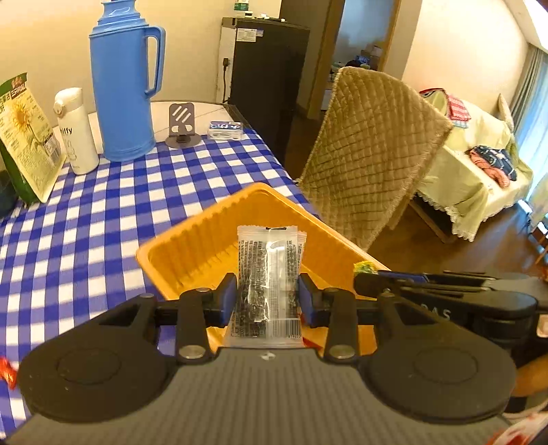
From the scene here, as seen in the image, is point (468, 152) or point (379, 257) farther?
point (468, 152)

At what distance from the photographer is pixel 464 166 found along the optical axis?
50.21 inches

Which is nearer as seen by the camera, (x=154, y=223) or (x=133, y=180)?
(x=154, y=223)

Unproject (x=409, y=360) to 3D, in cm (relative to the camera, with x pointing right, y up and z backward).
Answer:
(3.6, -3.7, -5.0)

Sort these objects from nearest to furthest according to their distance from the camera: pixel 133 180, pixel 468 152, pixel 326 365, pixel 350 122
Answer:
pixel 326 365 < pixel 133 180 < pixel 350 122 < pixel 468 152

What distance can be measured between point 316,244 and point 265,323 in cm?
22.1

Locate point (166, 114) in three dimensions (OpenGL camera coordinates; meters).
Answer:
(-0.302, 0.307, -0.684)

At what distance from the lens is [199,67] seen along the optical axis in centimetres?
103.9

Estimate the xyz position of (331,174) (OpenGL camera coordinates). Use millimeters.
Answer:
(238, 159, -932)

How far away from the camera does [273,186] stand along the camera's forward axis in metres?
0.493

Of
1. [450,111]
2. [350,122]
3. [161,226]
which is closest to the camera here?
[161,226]

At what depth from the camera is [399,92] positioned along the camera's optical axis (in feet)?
2.022

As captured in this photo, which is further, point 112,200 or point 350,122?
point 350,122

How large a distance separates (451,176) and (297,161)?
48.10 inches

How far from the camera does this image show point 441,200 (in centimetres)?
152.4

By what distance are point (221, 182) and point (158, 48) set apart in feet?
0.993

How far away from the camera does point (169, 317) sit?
0.088m

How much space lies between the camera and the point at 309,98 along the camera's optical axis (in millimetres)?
2657

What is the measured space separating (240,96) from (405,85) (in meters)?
0.609

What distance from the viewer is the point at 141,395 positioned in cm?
4.1

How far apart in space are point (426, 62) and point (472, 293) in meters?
2.031

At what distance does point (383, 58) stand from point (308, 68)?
1123 millimetres

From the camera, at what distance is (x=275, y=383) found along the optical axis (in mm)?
50
